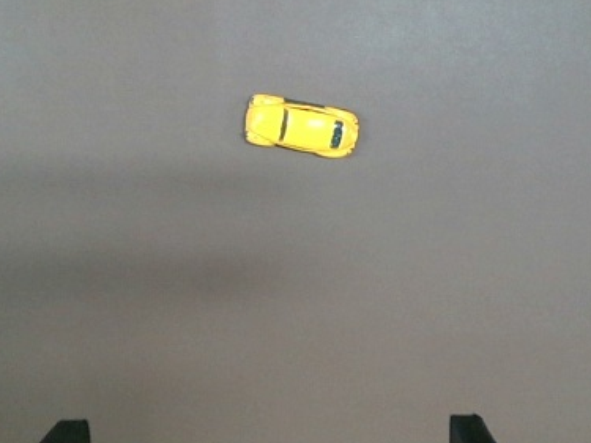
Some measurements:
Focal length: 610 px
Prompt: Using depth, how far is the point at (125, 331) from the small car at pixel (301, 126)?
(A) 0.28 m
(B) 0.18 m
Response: (A) 0.28 m

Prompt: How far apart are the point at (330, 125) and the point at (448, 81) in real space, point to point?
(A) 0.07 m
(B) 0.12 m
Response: (B) 0.12 m

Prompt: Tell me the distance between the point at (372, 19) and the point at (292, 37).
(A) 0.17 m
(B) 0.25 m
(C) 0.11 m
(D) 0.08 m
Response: (D) 0.08 m

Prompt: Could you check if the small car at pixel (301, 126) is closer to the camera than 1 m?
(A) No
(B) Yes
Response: (B) Yes

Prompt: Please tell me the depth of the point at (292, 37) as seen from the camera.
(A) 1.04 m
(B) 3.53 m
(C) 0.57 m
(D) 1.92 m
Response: (C) 0.57 m

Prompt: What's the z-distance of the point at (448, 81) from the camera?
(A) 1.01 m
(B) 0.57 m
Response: (B) 0.57 m

